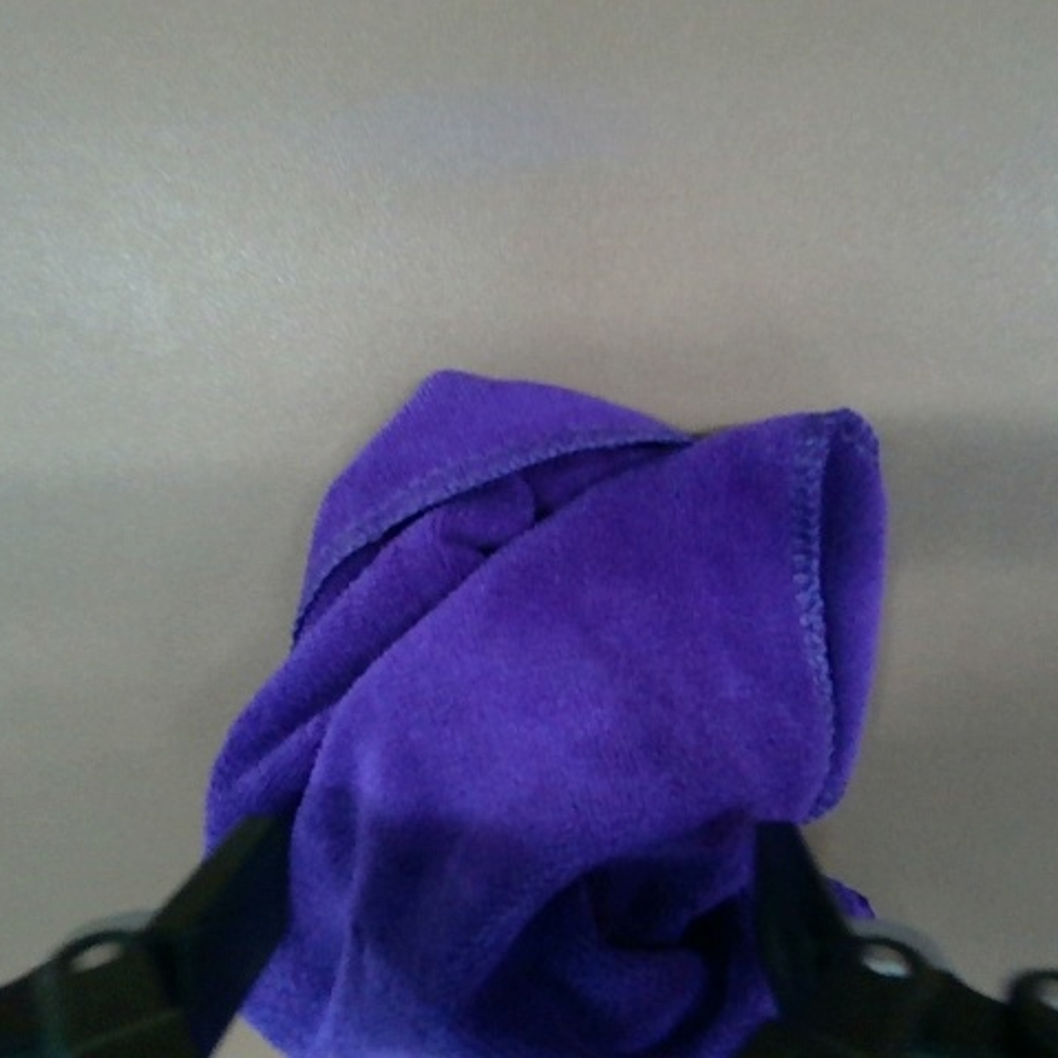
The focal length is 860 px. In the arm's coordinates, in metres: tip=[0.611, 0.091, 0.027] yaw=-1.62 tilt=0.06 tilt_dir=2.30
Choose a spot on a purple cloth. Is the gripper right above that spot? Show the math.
Purple cloth: pixel (582, 659)
Spot straight below the gripper: (527, 842)
Error right in the picture ≈ 0.011 m
Error up in the picture ≈ 0.037 m
Picture right, in the arm's axes = (cos(yaw), sin(yaw)) = (cos(-1.62), sin(-1.62)) = (-0.049, -0.999)
Picture up, in the arm's axes = (-sin(yaw), cos(yaw)) = (0.999, -0.049)
Move = error right × picture right + error up × picture up = 0.011 × (-0.049, -0.999) + 0.037 × (0.999, -0.049) = (0.036, -0.013) m
Goal = tip + move = (0.611, 0.091) + (0.036, -0.013) = (0.647, 0.078) m
Distance to move = √(0.036² + (-0.013)²) = 0.038 m
Lined up (within 0.02 m)? 0.038 ≥ 0.02, so no
